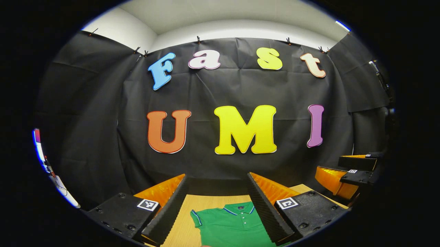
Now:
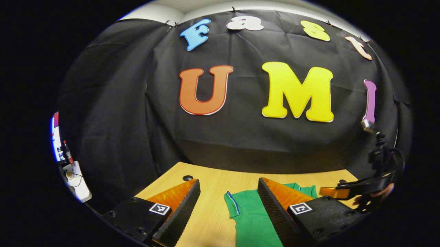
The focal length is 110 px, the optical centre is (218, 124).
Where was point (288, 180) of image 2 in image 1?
[245, 200]
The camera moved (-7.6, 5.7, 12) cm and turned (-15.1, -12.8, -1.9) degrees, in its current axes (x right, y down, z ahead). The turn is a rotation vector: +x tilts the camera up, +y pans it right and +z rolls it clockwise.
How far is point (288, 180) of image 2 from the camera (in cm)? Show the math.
Match in image 1: (245, 200)
Lens distortion: too large to triangulate
Depth ≈ 33.6 cm
